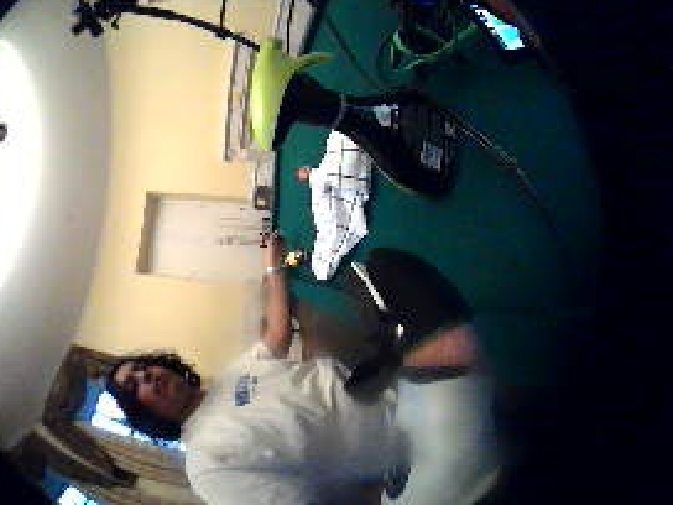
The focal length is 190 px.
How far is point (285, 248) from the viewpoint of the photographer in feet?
3.221

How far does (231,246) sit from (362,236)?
2.980 m

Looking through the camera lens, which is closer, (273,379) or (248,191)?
(273,379)

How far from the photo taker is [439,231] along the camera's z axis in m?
0.263

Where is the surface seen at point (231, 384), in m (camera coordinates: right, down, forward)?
(-0.275, 0.407, 0.443)

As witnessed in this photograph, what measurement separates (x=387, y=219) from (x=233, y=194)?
3.074 metres

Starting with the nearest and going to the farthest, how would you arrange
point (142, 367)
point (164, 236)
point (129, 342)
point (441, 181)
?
point (441, 181), point (142, 367), point (129, 342), point (164, 236)

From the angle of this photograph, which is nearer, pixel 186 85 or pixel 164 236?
pixel 186 85

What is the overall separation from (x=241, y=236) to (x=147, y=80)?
3.145 metres

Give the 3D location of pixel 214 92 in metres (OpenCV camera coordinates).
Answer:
(-1.544, -2.285, 1.737)

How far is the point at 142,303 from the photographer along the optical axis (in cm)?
182.5

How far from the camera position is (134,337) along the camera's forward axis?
1.536 metres

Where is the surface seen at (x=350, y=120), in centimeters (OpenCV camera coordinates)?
(2.0, -12.0, 15.6)

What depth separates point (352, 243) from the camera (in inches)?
16.55

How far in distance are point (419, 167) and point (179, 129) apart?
340.2cm

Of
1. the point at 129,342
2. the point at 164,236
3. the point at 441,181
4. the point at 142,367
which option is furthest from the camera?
the point at 164,236

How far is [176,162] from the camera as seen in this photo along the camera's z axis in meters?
2.111

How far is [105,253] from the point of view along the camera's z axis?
66.59 inches

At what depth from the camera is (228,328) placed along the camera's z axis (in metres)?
2.321

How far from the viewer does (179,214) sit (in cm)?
251.5

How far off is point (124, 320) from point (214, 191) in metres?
2.548

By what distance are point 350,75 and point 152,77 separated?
3.490 metres

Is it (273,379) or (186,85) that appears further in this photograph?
(186,85)
